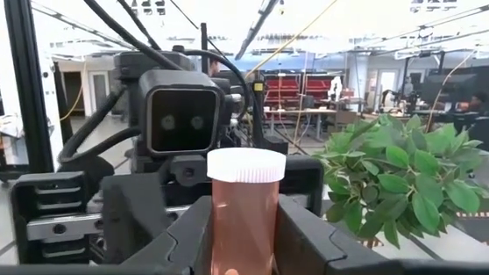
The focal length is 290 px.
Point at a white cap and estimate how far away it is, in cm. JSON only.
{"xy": [246, 165], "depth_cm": 8.9}
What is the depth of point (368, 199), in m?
0.388
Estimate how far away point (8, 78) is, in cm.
358.9
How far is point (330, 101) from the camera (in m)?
5.001
